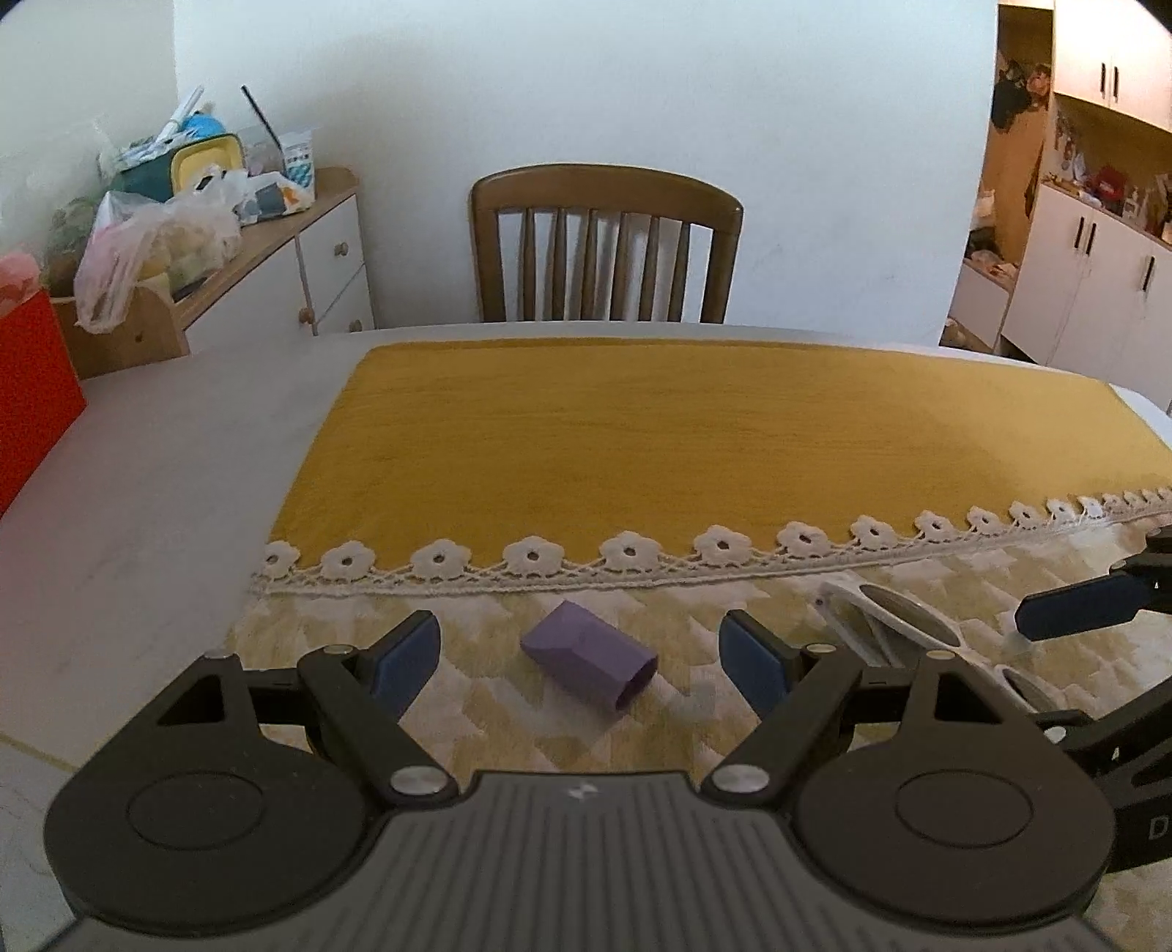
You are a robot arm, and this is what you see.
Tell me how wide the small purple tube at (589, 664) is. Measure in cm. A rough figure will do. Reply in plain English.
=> It measures about 2 centimetres.
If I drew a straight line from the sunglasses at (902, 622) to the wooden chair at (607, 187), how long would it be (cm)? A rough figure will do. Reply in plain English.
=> Roughly 81 centimetres.
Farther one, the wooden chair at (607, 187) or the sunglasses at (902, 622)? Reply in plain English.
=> Looks like the wooden chair.
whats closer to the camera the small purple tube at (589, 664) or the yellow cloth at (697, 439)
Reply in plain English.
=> The small purple tube is in front.
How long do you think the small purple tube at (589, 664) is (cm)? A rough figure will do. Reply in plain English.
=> I make the small purple tube at (589, 664) about 4 centimetres.
